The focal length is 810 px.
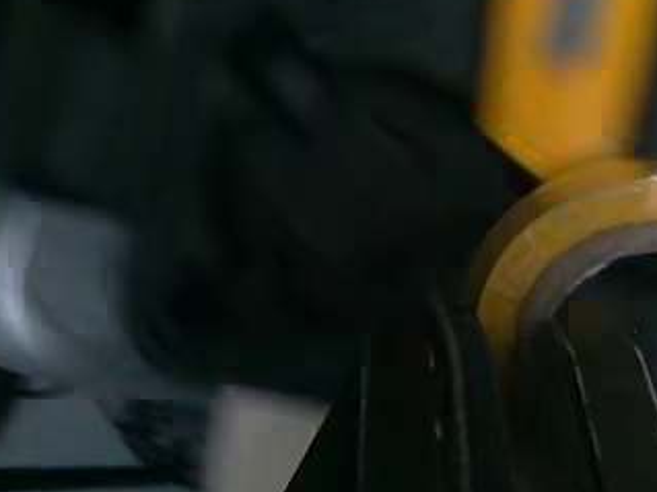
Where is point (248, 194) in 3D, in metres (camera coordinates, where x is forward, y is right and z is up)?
(0.143, -0.014, 0.009)

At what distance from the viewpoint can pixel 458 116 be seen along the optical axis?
134 millimetres

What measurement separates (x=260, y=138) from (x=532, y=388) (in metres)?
0.077

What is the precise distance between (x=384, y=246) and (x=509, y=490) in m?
0.077

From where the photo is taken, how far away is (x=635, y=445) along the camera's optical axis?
0.212 feet

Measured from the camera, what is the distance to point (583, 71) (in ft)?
0.399

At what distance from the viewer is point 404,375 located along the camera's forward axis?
0.240 ft

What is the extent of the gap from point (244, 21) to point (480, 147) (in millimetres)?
45

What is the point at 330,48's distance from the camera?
13.8 cm

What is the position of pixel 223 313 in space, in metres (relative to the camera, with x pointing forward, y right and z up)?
(0.143, -0.018, -0.012)

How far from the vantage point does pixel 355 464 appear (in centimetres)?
6.6

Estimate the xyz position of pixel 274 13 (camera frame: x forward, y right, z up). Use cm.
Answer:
(13.9, -0.9, 3.9)

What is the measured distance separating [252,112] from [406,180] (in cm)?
3.0

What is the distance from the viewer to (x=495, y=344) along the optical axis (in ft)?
0.304

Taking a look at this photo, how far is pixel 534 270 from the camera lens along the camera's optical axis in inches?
3.57

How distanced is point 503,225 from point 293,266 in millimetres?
48

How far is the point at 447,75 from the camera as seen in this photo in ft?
0.436
